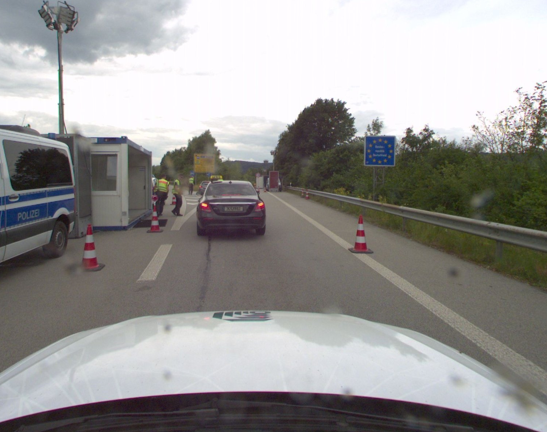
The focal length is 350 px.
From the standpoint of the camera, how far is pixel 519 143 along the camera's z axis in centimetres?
1214

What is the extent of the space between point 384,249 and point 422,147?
13221 mm

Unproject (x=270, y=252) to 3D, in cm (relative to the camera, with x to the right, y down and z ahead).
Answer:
(-9, 72, 752)

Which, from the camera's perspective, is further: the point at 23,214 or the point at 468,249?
the point at 468,249

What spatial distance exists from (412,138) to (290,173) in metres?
42.8

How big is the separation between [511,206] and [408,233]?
2557 mm

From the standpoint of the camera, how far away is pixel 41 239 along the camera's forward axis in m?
5.94

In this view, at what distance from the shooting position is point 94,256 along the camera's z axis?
5.91m

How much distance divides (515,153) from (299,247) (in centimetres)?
1062

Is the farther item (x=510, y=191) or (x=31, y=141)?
(x=510, y=191)

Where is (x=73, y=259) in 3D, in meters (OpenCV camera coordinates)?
(-3.83, 0.81, 6.51)

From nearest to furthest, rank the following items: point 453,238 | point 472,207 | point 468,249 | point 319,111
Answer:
point 468,249
point 453,238
point 472,207
point 319,111

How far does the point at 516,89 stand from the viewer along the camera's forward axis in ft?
44.8

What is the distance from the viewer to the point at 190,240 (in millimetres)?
8668

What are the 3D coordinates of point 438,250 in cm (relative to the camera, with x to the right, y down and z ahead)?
(342, 68, 798)

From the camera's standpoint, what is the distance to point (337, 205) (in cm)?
1912

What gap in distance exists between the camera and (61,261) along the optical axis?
638cm

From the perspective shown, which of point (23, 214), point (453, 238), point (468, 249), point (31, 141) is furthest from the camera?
point (453, 238)

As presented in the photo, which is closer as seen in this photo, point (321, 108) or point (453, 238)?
point (453, 238)

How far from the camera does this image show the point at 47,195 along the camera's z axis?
608 centimetres

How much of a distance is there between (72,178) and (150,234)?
9.44ft

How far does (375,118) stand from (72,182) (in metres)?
31.9

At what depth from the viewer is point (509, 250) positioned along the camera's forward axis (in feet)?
25.7
